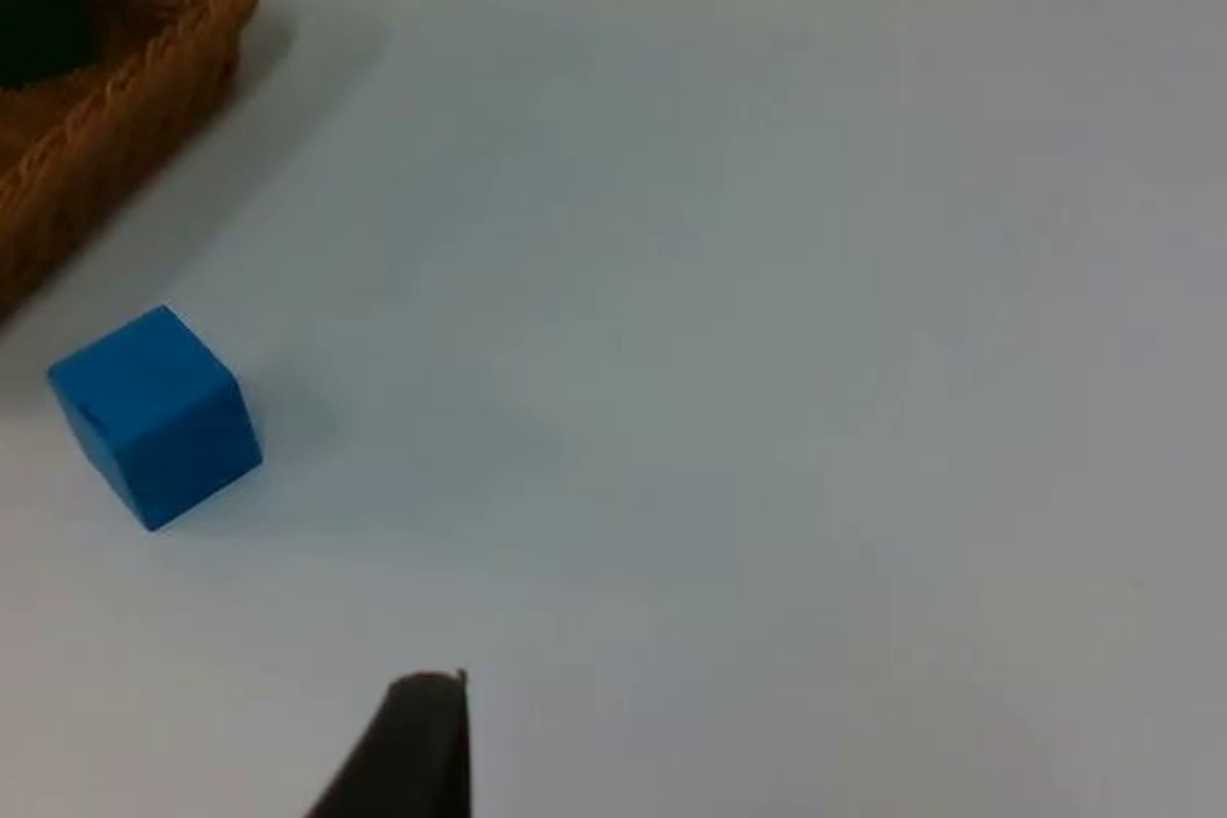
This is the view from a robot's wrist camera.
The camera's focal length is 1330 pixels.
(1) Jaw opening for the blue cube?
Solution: About 60mm
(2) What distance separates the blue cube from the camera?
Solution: About 452mm
